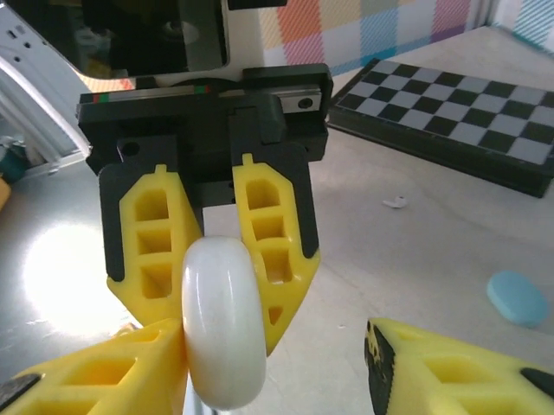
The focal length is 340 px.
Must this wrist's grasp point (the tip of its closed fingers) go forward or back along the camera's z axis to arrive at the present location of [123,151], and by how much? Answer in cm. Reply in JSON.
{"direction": "forward", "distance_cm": 2.1}

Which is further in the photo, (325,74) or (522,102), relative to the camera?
(522,102)

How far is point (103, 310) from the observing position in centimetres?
49.0

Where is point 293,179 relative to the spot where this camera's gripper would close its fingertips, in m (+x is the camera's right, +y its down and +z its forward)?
(0.005, -0.045, 0.019)

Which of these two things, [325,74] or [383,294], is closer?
[325,74]

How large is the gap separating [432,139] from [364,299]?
26.5cm

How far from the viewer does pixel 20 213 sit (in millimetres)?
674

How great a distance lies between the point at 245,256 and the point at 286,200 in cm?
2.7

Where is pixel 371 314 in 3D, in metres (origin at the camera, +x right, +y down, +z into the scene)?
(0.118, 0.127, 0.406)

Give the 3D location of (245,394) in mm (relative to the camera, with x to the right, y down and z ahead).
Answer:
(-7, 47, 85)

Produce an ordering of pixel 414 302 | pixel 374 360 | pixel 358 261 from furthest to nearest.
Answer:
pixel 358 261 → pixel 414 302 → pixel 374 360

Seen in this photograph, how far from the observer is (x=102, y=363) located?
7.0 centimetres

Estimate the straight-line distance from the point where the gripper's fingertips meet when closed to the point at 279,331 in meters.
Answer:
0.01

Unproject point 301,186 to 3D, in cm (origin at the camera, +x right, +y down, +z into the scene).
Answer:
(0.9, -0.7, 11.1)

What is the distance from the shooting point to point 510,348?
352mm

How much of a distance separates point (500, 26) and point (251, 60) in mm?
882

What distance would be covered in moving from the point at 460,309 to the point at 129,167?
0.40 metres

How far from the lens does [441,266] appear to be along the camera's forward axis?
1.389 feet

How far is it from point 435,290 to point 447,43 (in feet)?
1.93

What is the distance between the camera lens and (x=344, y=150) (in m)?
0.59

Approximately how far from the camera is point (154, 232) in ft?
0.35

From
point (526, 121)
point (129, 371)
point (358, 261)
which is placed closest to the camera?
point (129, 371)

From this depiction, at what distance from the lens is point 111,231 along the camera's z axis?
10.5 cm

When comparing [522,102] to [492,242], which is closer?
[492,242]

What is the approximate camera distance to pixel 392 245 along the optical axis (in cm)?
45.6

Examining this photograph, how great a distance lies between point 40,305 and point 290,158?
572 millimetres

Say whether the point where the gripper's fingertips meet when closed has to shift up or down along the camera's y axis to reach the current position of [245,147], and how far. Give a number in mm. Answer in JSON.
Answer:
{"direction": "up", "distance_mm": 55}
